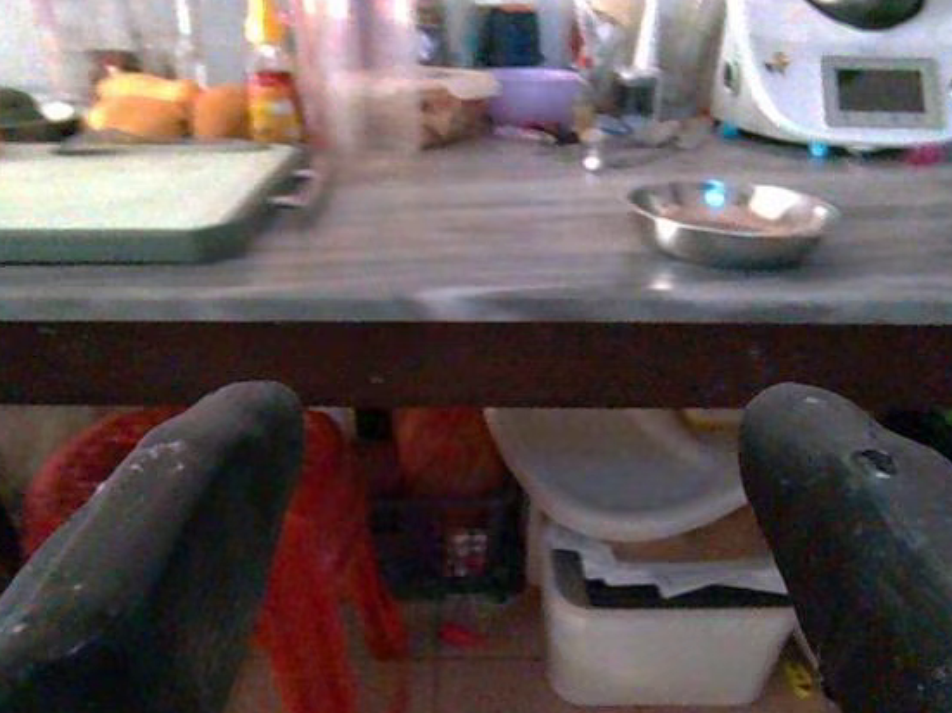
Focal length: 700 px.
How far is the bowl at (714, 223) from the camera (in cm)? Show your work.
True size ≈ 11.4 cm
Edges: (634, 215), (823, 234)
Apparent size = √((823 − 634)² + (234 − 215)²) = 190 px
Depth = focal length × true size / apparent size = 700 × 11.4 / 190 = 42.0 cm
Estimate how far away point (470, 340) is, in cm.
40.2
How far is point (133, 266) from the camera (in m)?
0.41
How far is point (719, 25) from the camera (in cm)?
85.4
